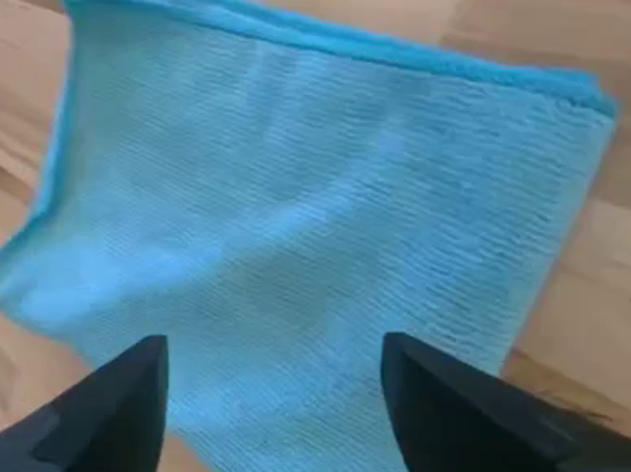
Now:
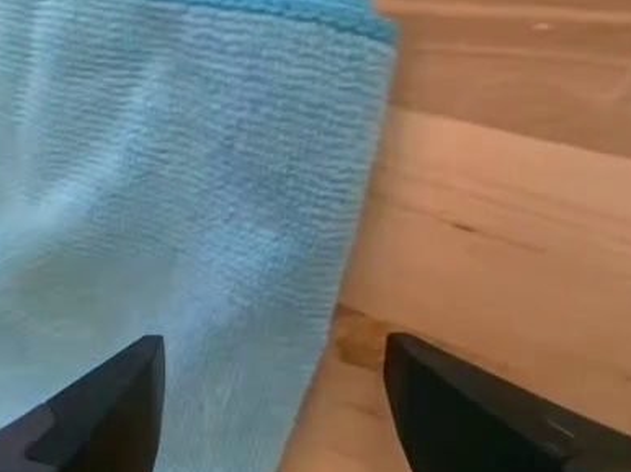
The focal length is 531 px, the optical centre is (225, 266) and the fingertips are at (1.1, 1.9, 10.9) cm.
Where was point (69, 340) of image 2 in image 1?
[275, 330]
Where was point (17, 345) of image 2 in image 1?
[229, 329]
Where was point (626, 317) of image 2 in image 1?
out of view
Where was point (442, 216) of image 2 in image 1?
[621, 291]
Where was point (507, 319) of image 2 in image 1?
out of view
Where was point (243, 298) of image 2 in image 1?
[440, 310]
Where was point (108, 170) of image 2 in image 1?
[336, 196]
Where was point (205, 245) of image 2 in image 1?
[413, 265]
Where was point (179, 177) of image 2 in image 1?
[400, 207]
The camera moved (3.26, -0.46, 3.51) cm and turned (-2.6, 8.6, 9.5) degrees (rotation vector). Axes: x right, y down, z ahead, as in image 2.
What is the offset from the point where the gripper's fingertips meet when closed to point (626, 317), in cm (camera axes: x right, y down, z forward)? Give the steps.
Match in image 1: out of view, so can't triangulate
Depth by eye ≈ 9.6 cm
Right of the camera = (x − centre x) × depth / focal length = (626 − 225) × 9.6 / 531 = 7.2 cm
Down from the camera = (y − centre y) × depth / focal length = (317 − 266) × 9.6 / 531 = 0.9 cm
From the fingertips = (right, down, depth) − fingertips = (7.2, 0.9, 9.6) − (1.1, 1.9, 10.9) = (6.1, -1.0, -1.3) cm
If I closed now, would that point be between the fingertips? no
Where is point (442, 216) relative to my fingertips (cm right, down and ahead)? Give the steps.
Match in image 1: (621, 291)
Lens distortion: too large to triangulate
Depth by eye ≈ 10.9 cm
Right of the camera = (x − centre x) × depth / focal length = (442 − 225) × 10.9 / 531 = 4.5 cm
Down from the camera = (y − centre y) × depth / focal length = (216 − 266) × 10.9 / 531 = -1.0 cm
From the fingertips = (right, down, depth) − fingertips = (4.5, -1.0, 10.9) − (1.1, 1.9, 10.9) = (3.4, -2.9, 0.0) cm
If I closed now, would that point be between the fingertips? no
